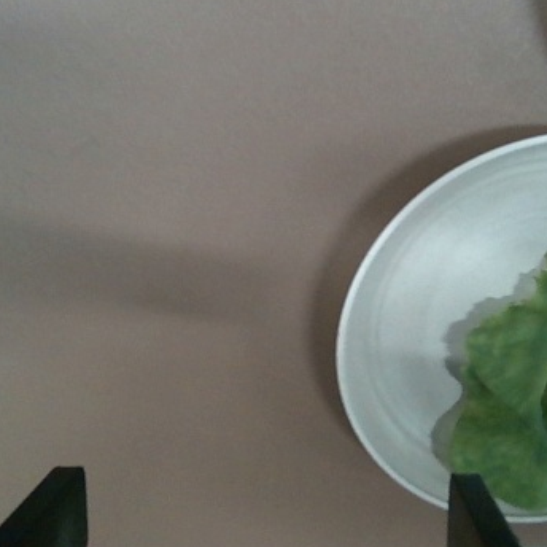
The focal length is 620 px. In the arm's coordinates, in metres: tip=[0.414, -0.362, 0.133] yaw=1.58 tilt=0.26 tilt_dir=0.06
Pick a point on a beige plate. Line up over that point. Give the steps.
Beige plate: at (415, 312)
Going straight down, the gripper lands at: (281, 297)
Offset right in the image ~ 0.065 m
Offset up in the image ~ -0.006 m
Image right, in the arm's axes = (cos(yaw), sin(yaw)) = (cos(1.58), sin(1.58)) = (-0.009, 1.000)
Image up, in the arm's axes = (-sin(yaw), cos(yaw)) = (-1.000, -0.009)
Move = offset right * image right + offset up * image up = 0.065 * (-0.009, 1.000) + (-0.006) * (-1.000, -0.009) = (0.005, 0.065) m
Goal = tip + move = (0.414, -0.362) + (0.005, 0.065) = (0.419, -0.297) m
Distance to move = sqrt(0.005**2 + 0.065**2) = 0.065 m
Lined up before moving (within 0.02 m)? 0.065 >= 0.02, so no
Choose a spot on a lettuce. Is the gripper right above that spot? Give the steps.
Lettuce: at (519, 396)
Going straight down, the gripper lands at: (281, 297)
Offset right in the image ~ 0.105 m
Offset up in the image ~ -0.032 m
Image right, in the arm's axes = (cos(yaw), sin(yaw)) = (cos(1.58), sin(1.58)) = (-0.009, 1.000)
Image up, in the arm's axes = (-sin(yaw), cos(yaw)) = (-1.000, -0.009)
Move = offset right * image right + offset up * image up = 0.105 * (-0.009, 1.000) + (-0.032) * (-1.000, -0.009) = (0.031, 0.105) m
Goal = tip + move = (0.414, -0.362) + (0.031, 0.105) = (0.445, -0.257) m
Distance to move = sqrt(0.031**2 + 0.105**2) = 0.109 m
Lined up (within 0.02 m)? 0.109 >= 0.02, so no
